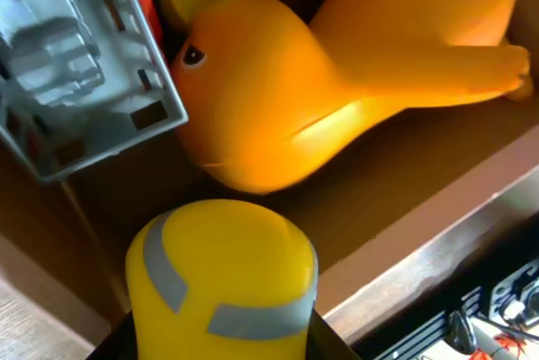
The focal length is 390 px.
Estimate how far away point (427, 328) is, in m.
0.374
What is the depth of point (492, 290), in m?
0.371
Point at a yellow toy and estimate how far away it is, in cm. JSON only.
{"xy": [222, 276], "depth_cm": 8.0}
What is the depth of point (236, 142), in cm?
11.7
